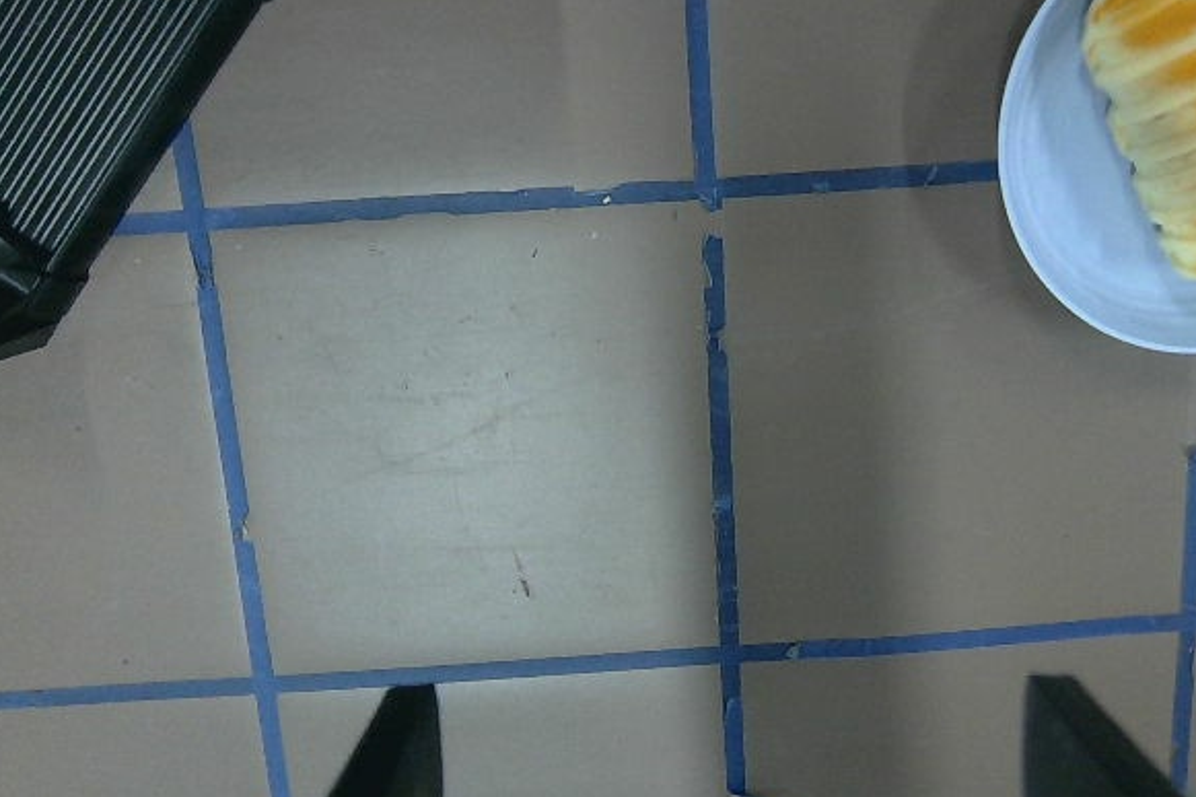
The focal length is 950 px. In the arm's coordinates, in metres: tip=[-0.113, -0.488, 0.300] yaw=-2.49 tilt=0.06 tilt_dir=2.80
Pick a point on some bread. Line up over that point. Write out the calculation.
Bread: at (1172, 52)
Where the gripper would land: (660, 376)
Error right in the picture ≈ 0.215 m
Error up in the picture ≈ 0.140 m
Picture right, in the arm's axes = (cos(yaw), sin(yaw)) = (cos(-2.49), sin(-2.49)) = (-0.795, -0.606)
Picture up, in the arm's axes = (-sin(yaw), cos(yaw)) = (0.606, -0.795)
Move = error right × picture right + error up × picture up = 0.215 × (-0.795, -0.606) + 0.140 × (0.606, -0.795) = (-0.086, -0.242) m
Target = tip + move = (-0.113, -0.488) + (-0.086, -0.242) = (-0.199, -0.730) m
Distance to move = √((-0.086)² + (-0.242)²) = 0.257 m
Lined up before moving (within 0.02 m)? 0.257 ≥ 0.02, so no
